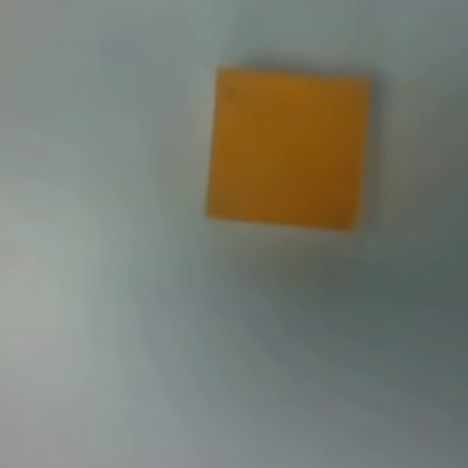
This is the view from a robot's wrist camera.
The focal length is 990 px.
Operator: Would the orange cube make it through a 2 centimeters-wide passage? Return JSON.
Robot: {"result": false}
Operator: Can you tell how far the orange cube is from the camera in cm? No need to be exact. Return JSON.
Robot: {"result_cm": 26}
